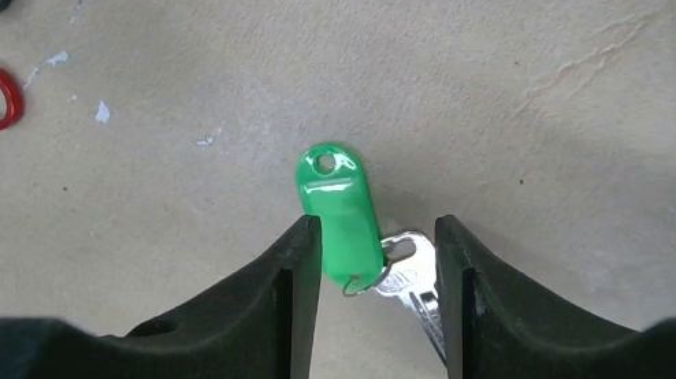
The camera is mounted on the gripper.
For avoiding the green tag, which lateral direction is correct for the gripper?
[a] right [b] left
a
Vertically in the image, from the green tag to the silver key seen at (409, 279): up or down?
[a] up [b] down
b
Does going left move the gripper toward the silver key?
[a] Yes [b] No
b
